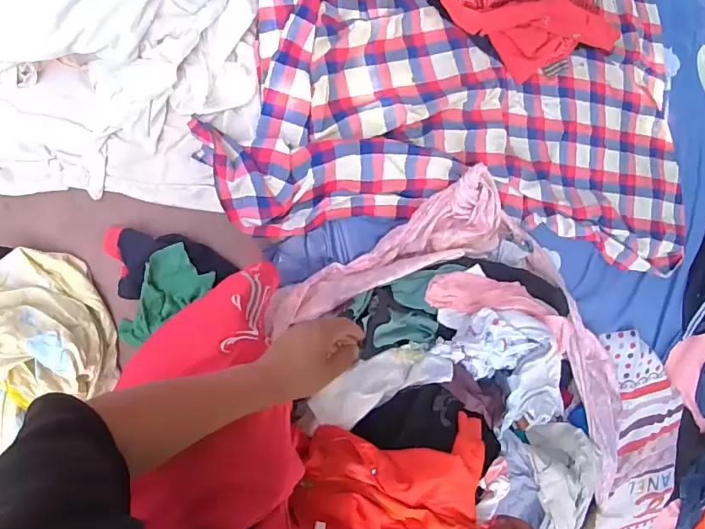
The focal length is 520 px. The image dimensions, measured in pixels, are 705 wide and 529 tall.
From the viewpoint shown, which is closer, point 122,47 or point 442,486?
point 122,47

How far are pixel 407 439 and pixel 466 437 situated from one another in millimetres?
150

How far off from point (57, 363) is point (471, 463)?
92.6 cm

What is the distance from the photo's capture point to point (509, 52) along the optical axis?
110.7cm

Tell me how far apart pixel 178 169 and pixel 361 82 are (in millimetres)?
444

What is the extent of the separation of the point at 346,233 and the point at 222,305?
0.453 meters

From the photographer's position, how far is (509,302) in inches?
43.86

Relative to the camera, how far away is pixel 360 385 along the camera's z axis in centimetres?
108.6

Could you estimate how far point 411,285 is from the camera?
1.113 metres

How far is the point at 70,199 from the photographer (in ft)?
3.400

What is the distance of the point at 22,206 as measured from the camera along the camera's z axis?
102.2cm

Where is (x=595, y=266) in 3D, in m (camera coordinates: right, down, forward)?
(0.661, 0.004, 1.280)

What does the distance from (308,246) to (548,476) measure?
804 millimetres

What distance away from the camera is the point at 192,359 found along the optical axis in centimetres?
65.3

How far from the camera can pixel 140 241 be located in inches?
41.82

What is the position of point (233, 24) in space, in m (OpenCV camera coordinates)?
(-0.229, -0.510, 0.992)

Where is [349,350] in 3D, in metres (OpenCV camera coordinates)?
(-0.002, 0.101, 0.614)

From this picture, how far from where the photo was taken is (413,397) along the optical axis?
111.6cm

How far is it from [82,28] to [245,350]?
708mm
